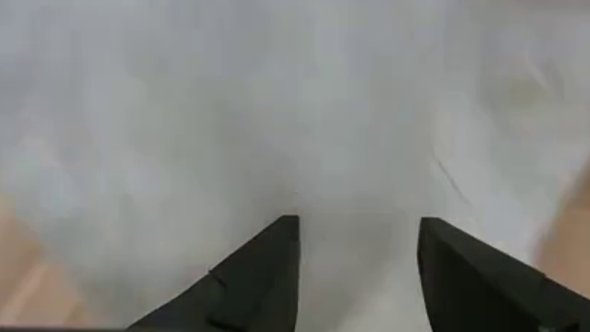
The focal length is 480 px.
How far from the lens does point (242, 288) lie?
7.1 cm

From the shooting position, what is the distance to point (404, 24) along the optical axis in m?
0.140

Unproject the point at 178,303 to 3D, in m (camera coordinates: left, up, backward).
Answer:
(0.016, -0.019, -0.067)

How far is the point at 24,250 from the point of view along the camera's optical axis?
32.5cm

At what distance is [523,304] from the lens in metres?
0.064

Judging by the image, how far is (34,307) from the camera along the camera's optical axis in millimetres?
295

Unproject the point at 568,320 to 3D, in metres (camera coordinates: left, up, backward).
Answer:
(-0.035, -0.020, -0.060)

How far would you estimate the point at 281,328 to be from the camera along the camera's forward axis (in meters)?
0.084

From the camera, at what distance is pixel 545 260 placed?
0.985 ft

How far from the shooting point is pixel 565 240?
1.015 feet

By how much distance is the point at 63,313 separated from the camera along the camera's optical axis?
11.48 inches
